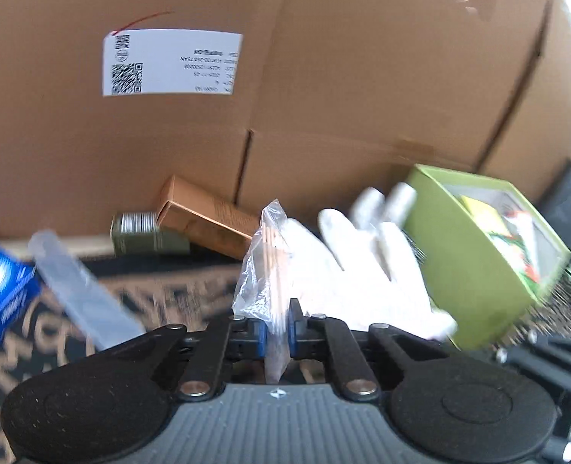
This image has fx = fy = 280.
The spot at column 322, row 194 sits 9.7 inches from the camera.
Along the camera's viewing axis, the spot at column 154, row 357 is 2.7 inches out.
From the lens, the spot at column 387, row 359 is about 3.0 inches away.
